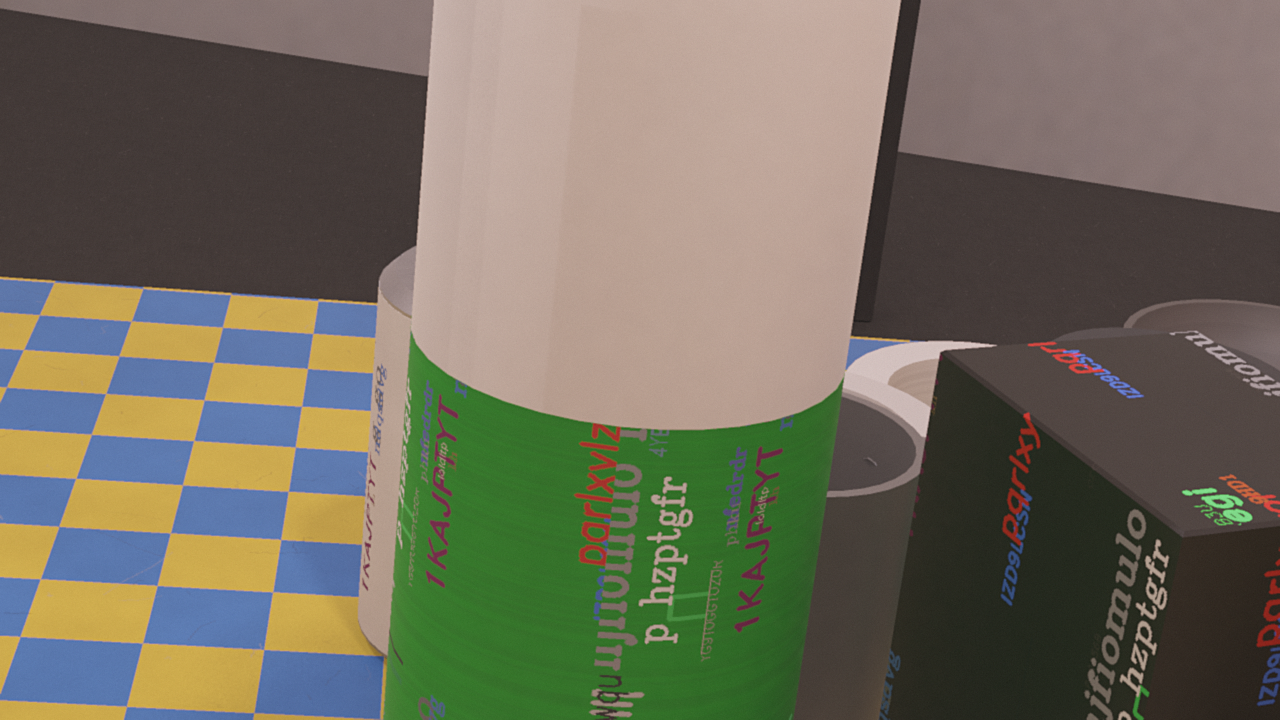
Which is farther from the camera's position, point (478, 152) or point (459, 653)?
point (459, 653)

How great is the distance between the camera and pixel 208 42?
4378 millimetres

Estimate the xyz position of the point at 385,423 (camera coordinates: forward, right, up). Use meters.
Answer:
(0.611, -0.068, -0.017)

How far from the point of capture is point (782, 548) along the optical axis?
1.470ft

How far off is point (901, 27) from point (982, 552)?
278.2cm

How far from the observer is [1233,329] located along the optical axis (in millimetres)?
901

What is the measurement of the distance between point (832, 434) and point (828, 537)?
0.10 meters

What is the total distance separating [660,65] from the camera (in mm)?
395

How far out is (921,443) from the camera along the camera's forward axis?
0.58m

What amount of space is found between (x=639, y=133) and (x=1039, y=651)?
0.438ft

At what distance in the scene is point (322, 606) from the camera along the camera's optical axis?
2.173 ft

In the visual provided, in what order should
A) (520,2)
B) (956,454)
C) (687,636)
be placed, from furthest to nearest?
(956,454)
(687,636)
(520,2)

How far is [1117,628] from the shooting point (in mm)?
425

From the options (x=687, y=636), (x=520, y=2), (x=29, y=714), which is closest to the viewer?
(x=520, y=2)

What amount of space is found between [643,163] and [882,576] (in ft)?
0.64

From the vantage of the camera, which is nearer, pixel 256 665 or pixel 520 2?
pixel 520 2

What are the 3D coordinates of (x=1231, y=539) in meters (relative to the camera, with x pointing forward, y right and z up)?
(0.410, 0.106, -0.032)

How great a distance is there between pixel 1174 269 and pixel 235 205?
1.51 metres

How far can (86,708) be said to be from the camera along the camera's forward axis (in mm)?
600

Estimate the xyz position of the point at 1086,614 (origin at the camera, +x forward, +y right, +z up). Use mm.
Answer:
(433, 85, -48)

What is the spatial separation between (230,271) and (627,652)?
2.91 m

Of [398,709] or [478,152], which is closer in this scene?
[478,152]

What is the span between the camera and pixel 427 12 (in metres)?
4.28
